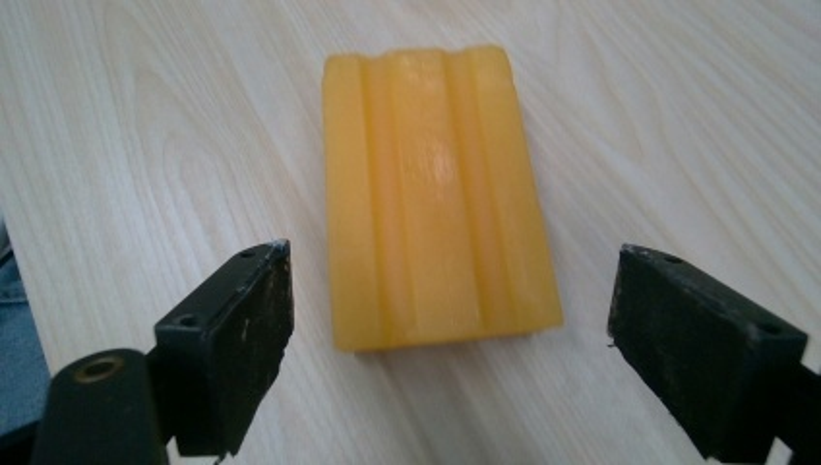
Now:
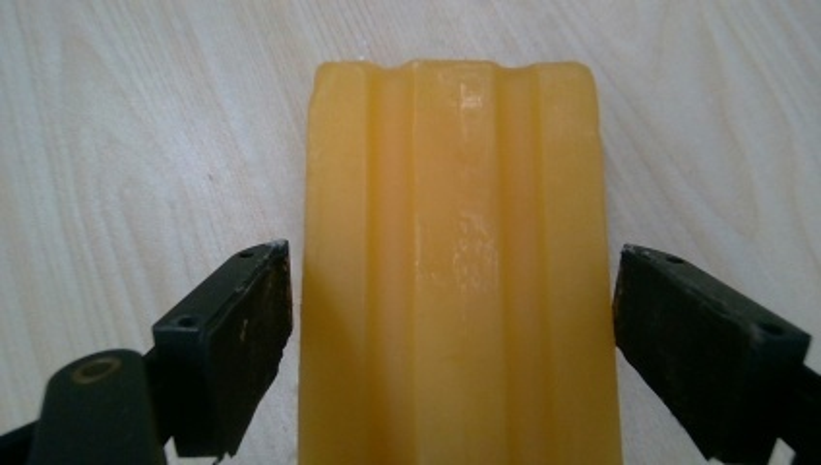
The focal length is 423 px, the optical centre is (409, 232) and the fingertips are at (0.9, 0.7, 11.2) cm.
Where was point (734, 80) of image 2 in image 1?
[611, 63]
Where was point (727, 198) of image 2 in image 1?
[618, 138]
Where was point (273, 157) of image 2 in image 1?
[296, 144]
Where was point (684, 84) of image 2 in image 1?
[577, 68]
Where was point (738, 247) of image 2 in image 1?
[631, 168]
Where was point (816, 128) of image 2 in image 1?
[669, 90]
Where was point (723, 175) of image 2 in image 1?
[613, 123]
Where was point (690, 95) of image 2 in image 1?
[582, 75]
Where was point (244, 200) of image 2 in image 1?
[279, 177]
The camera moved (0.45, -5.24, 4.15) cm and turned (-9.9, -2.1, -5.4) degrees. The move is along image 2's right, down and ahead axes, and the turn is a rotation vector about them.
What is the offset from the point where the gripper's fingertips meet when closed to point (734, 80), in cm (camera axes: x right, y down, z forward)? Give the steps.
Match in image 1: (611, 63)
Lens distortion: small
With the camera's turn undone = (611, 63) rotated by (9.9, 2.1, 5.4) degrees = (670, -10)
Disparity in y = -10 - 80 = -90 px
Pixels from centre = -10 - 232 = -242 px
Depth = (focal length * move down - pixels from centre * move ahead) / disparity = (423 * (-5.24) - (-242) * 4.15) / (-90) = (-2216.52 - (-1004.3)) / (-90) = -1212.22 / (-90) = 13.5 cm
Right of the camera ~ 10.5 cm
Down from the camera ~ -4.9 cm
Offset = (right, down, depth) - fingertips = (10.5, -4.9, 13.5) - (0.9, 0.7, 11.2) = (9.6, -5.6, 2.3) cm
Would closing now pinch that exact spot? no
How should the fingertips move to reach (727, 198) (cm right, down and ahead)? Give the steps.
Match in image 1: (618, 138)
Lens distortion: small
With the camera's turn undone = (618, 138) rotated by (9.9, 2.1, 5.4) degrees = (661, 78)
Disparity in y = 78 - 198 = -120 px
Pixels from centre = 78 - 232 = -154 px
Depth = (focal length * move down - pixels from centre * move ahead) / disparity = (423 * (-5.24) - (-154) * 4.15) / (-120) = (-2216.52 - (-639.1)) / (-120) = -1577.42 / (-120) = 13.1 cm
Right of the camera = (x - centre x) * depth / focal length = (727 - 409) * 13.1 / 423 = 9.8 cm
Down from the camera = (y - centre y) * depth / focal length = (198 - 232) * 13.1 / 423 = -1.1 cm
Offset = (right, down, depth) - fingertips = (9.8, -1.1, 13.1) - (0.9, 0.7, 11.2) = (8.9, -1.8, 1.9) cm
Would closing now pinch that exact spot? no
